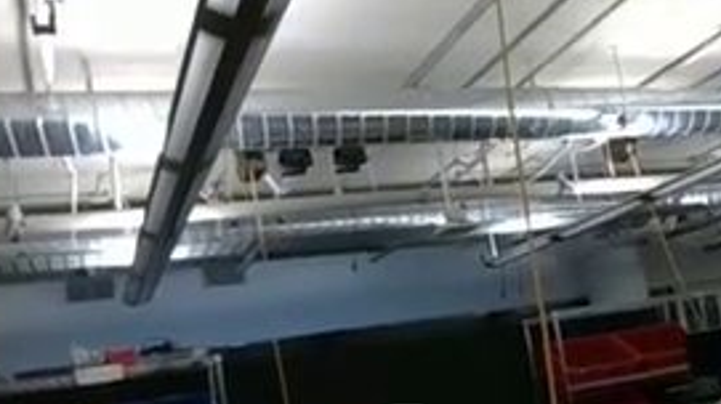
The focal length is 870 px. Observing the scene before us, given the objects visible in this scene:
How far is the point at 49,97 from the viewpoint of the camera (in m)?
3.97

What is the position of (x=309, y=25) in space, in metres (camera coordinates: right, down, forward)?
(-0.203, -0.765, 3.927)

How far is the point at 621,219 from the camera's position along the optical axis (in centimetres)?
580.0

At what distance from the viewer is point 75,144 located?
4.04 m

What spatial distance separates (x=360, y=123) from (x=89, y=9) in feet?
4.52

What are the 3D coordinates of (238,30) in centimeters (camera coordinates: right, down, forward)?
(-28.6, -41.0, 219.7)

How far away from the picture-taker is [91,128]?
13.052ft

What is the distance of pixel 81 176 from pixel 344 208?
57.61 inches

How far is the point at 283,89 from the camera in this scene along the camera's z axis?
4.46 m

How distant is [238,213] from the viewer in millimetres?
5047

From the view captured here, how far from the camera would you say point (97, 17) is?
11.930ft

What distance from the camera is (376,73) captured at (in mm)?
4470

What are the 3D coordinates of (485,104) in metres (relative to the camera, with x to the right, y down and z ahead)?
(0.679, -0.512, 4.611)

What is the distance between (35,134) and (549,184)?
9.877ft

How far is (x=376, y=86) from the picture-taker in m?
4.58

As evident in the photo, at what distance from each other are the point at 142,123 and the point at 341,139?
98.8cm
